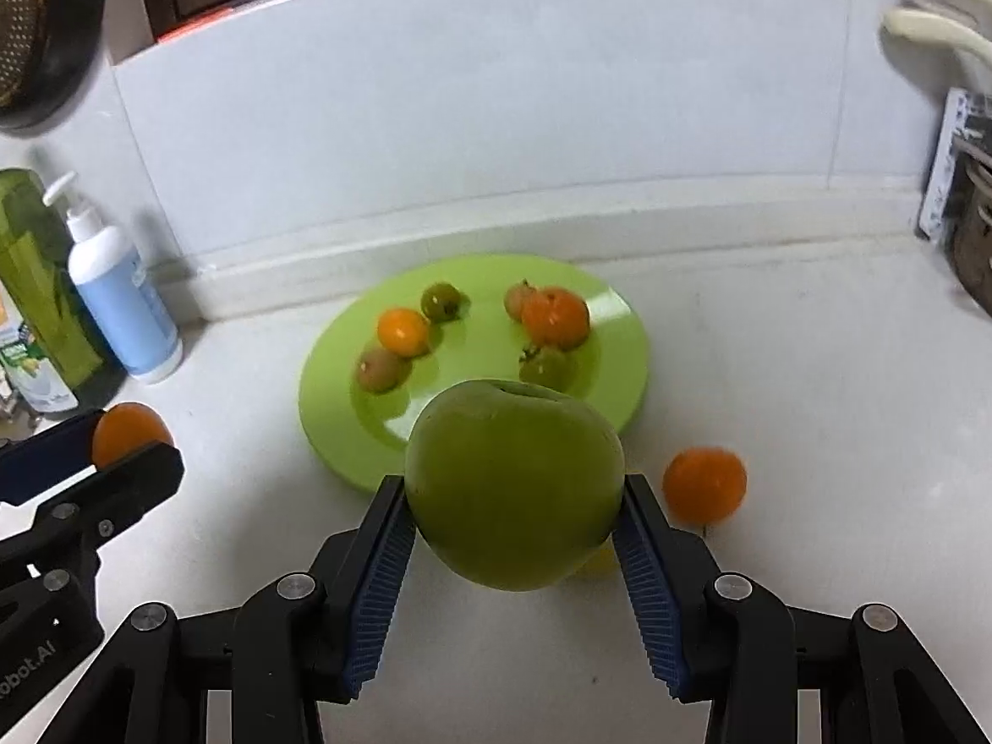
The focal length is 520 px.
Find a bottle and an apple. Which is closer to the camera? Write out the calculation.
Bottle: at (108, 274), depth ≈ 29.7 cm
Apple: at (512, 473), depth ≈ 9.6 cm
Comparison: 9.6 < 29.7
Closer: apple
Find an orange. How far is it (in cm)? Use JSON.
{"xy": [705, 480], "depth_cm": 21.9}
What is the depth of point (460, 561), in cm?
10.3
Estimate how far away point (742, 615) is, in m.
0.07
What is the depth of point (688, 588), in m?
0.08
